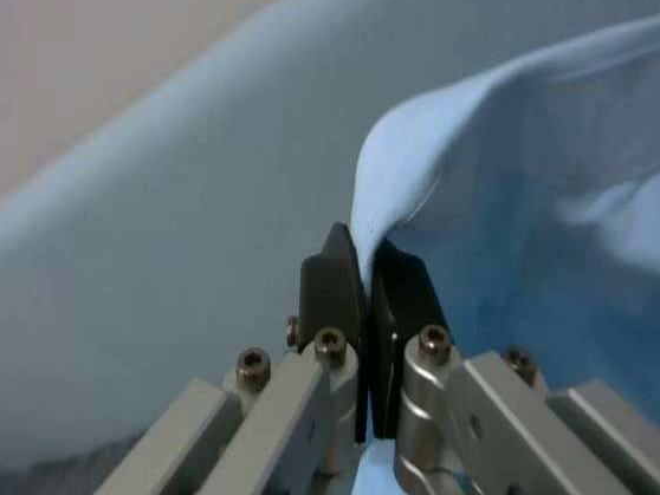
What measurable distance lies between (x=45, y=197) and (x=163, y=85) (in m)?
0.22

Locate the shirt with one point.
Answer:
[510, 121]

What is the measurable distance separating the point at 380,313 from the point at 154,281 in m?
0.54

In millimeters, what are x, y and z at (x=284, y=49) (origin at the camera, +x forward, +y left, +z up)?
(428, 51, 166)

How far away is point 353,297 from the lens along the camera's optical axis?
4.29 inches

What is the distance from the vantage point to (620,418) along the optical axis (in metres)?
0.07

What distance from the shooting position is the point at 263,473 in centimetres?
6.0

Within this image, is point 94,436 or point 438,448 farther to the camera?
point 94,436

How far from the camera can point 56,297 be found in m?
0.58

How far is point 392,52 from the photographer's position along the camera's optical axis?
1.395ft

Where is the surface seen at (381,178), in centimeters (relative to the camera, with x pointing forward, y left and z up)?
(12.4, -1.6, 1.6)

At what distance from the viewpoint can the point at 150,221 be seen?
524 millimetres

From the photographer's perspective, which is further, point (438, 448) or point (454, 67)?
point (454, 67)

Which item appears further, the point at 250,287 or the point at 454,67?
the point at 250,287

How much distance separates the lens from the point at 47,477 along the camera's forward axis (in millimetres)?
719

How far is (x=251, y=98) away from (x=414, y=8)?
0.19 meters

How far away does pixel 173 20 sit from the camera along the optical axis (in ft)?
1.75

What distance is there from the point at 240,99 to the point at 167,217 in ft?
0.55
